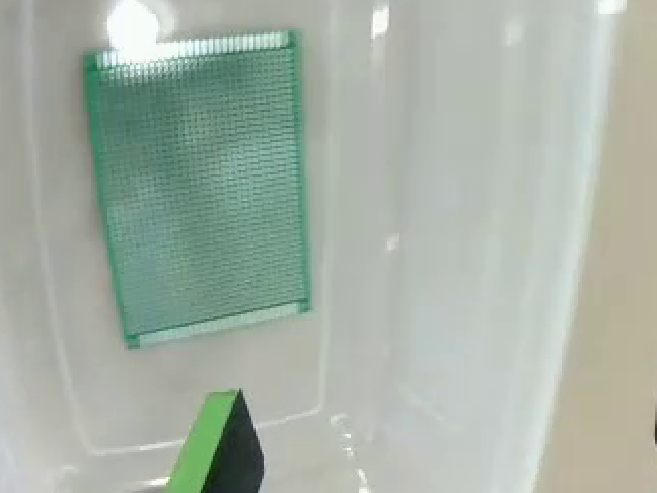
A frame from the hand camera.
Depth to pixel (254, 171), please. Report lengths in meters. roughly 0.290 m
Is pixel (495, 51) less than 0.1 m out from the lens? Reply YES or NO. NO
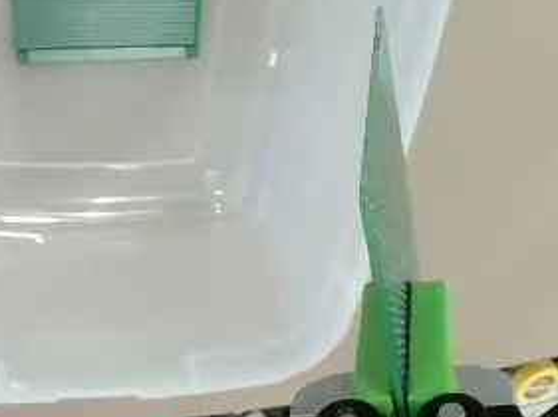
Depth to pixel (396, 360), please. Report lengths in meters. roughly 0.119 m
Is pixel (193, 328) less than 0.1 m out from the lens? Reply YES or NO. NO
